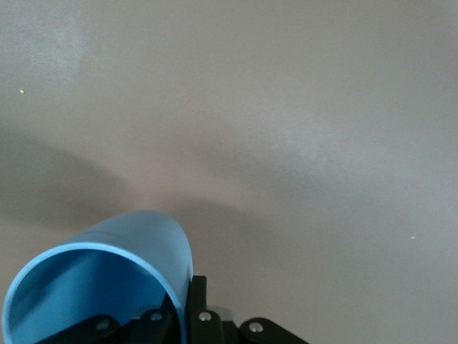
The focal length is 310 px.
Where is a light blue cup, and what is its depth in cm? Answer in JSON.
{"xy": [115, 269], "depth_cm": 21.6}
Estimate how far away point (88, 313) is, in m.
0.179
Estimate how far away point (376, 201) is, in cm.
33.4
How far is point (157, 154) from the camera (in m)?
0.281
